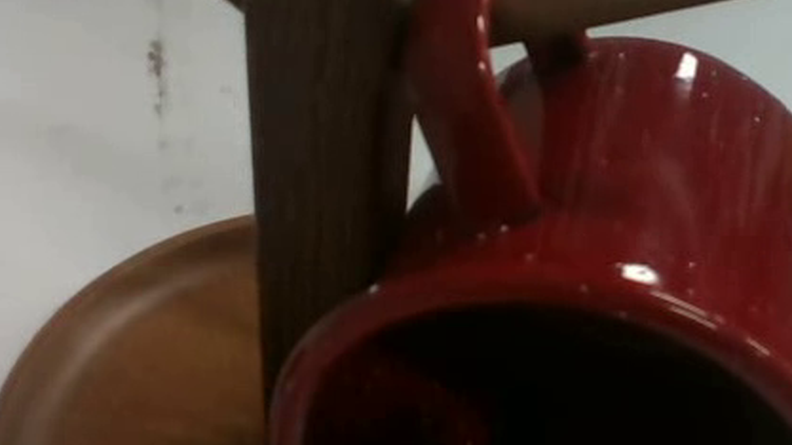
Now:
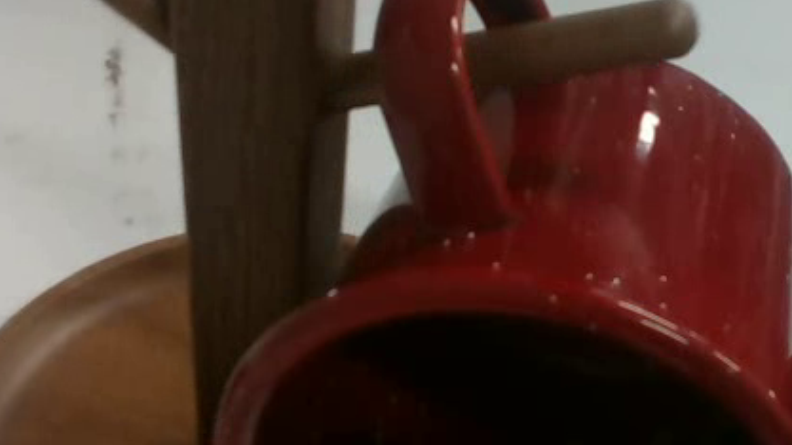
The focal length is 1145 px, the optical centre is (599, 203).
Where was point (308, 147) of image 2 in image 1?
[379, 101]
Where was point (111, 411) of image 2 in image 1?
[170, 395]
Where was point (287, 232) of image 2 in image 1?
[357, 194]
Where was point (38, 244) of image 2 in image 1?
[90, 233]
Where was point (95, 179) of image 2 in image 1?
[144, 168]
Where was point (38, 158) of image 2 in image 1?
[86, 149]
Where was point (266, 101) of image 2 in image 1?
[337, 53]
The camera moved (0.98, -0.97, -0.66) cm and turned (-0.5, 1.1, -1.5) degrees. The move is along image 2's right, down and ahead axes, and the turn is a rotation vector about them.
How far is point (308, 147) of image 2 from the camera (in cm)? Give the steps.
In image 1: (379, 101)
Lens distortion: small
With the camera's turn undone = (379, 101) rotated by (0.5, -1.1, 1.5) degrees = (359, 84)
Shift in y = 84 - 147 = -63 px
Pixels from centre = 84 - 203 = -119 px
Depth = (focal length * move down - pixels from centre * move ahead) / shift = (1145 * (-0.97) - (-119) * (-0.66)) / (-63) = (-1110.65 - 78.54) / (-63) = -1189.19 / (-63) = 18.9 cm
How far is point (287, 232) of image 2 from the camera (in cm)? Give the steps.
In image 1: (357, 194)
Lens distortion: small
With the camera's turn undone = (357, 194) rotated by (0.5, -1.1, 1.5) degrees = (334, 177)
Shift in y = 177 - 232 = -55 px
Pixels from centre = 177 - 203 = -26 px
Depth = (focal length * move down - pixels from centre * move ahead) / shift = (1145 * (-0.97) - (-26) * (-0.66)) / (-55) = (-1110.65 - 17.16) / (-55) = -1127.81 / (-55) = 20.5 cm
